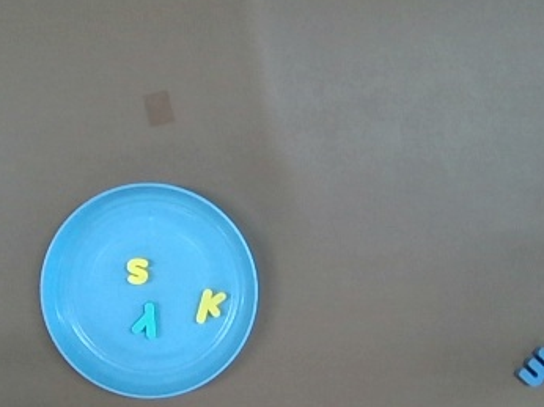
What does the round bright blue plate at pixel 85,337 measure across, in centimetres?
20.0 cm.

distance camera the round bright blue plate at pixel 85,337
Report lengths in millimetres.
573 mm.

